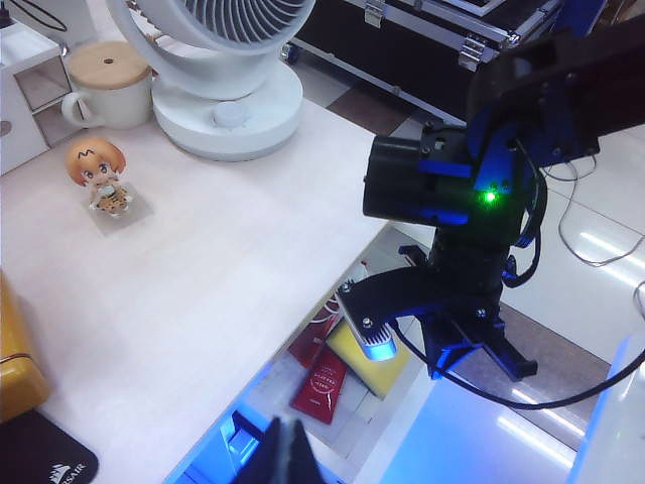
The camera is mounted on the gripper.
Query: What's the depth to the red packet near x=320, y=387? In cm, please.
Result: 59.1
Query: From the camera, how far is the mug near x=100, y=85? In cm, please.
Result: 57.3
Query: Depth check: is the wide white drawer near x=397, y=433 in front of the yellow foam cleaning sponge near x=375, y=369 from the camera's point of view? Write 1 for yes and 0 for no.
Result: 1
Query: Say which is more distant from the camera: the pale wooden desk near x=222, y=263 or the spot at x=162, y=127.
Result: spot at x=162, y=127
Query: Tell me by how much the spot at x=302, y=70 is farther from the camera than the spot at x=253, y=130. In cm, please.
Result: 158.3
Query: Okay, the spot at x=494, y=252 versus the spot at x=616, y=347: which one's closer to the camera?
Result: spot at x=494, y=252
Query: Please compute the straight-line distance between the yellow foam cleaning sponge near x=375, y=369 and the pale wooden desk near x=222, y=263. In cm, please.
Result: 24.0
